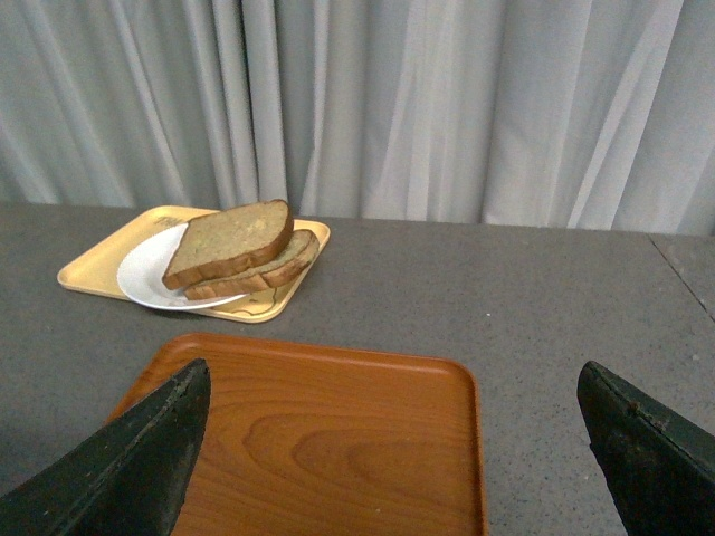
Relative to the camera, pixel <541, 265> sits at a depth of 58.4cm.
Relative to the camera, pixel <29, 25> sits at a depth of 60.7cm.
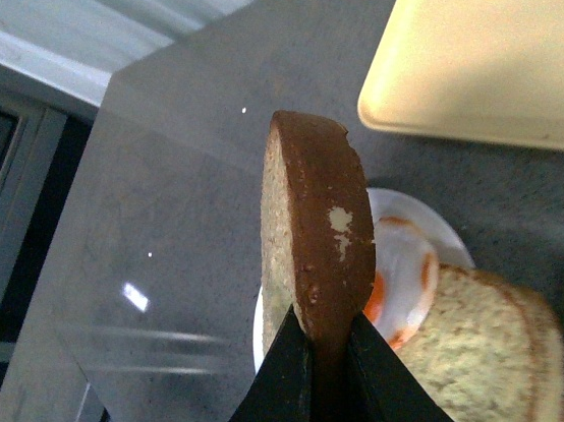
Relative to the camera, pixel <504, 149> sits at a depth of 26.3cm.
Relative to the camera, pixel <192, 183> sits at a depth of 58.5cm.
